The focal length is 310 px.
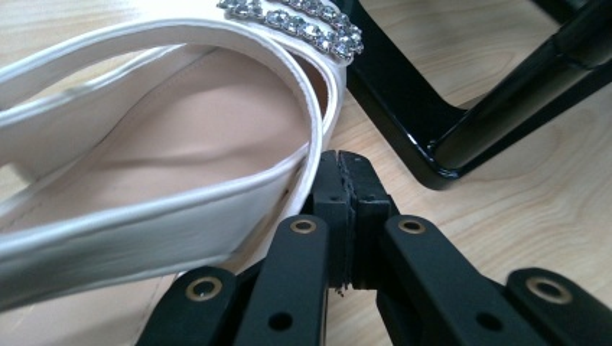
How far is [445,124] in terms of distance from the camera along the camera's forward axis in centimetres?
16.0

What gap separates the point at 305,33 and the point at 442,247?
0.328ft

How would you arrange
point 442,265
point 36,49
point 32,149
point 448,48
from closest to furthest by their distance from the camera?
point 442,265 → point 32,149 → point 36,49 → point 448,48

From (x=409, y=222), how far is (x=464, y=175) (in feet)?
0.303

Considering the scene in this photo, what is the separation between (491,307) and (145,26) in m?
0.116

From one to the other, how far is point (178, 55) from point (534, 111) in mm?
138

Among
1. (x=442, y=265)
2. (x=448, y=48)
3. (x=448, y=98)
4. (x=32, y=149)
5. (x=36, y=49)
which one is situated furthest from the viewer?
(x=448, y=48)

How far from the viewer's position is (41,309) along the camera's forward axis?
9.7 cm

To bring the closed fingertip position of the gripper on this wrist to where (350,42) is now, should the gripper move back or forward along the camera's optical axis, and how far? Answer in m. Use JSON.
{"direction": "forward", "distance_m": 0.027}

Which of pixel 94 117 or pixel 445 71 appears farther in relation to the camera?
pixel 445 71

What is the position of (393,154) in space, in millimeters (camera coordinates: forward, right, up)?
(159, 44, 9)

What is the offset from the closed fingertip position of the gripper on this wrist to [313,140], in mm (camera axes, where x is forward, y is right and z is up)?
(-17, -8, 12)

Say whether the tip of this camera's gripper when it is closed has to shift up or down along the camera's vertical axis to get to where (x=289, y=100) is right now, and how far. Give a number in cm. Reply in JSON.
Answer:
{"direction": "up", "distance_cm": 3.3}

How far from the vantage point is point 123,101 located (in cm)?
11.5

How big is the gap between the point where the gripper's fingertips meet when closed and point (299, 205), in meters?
0.030

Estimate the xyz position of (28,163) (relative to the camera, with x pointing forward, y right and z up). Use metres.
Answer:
(0.095, -0.085, 0.003)

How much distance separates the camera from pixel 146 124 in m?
0.120

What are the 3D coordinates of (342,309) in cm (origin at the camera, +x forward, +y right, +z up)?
(11.8, 1.4, -5.2)

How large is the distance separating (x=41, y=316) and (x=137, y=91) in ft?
0.267

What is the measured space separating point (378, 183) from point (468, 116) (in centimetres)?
6.4

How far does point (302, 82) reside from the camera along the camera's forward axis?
0.340 feet

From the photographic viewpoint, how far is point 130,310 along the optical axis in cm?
10.2

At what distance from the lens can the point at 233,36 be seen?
0.107m

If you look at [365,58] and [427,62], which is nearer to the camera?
[365,58]

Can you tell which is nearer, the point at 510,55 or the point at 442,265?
the point at 442,265

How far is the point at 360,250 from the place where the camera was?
0.082 m

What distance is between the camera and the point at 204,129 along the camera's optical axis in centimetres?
12.6
